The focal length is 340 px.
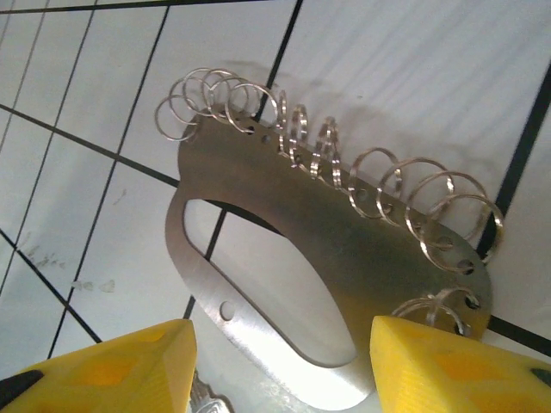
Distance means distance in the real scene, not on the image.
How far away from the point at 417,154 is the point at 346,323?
0.202 ft

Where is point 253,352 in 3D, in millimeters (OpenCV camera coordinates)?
(-9, 56, 134)

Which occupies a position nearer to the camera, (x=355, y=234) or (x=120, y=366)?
(x=120, y=366)

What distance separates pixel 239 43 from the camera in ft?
0.55

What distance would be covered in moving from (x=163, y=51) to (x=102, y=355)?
18.4 cm

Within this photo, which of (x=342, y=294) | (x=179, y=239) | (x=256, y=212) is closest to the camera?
(x=342, y=294)

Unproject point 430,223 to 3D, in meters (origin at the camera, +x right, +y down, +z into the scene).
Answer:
(0.048, 0.004, 0.106)

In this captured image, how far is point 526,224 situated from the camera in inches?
3.66

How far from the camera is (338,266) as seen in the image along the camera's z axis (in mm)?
120

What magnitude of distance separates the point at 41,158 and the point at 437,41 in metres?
0.29

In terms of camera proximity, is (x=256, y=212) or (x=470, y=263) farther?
(x=256, y=212)

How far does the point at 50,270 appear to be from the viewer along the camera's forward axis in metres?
0.23

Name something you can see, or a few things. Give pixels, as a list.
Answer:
- ring-edged keyring [344,249]

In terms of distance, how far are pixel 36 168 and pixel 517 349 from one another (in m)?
0.33

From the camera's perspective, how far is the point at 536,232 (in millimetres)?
91

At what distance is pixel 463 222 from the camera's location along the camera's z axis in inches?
3.99

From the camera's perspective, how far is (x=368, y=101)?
125 millimetres

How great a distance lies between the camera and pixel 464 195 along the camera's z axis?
102 mm
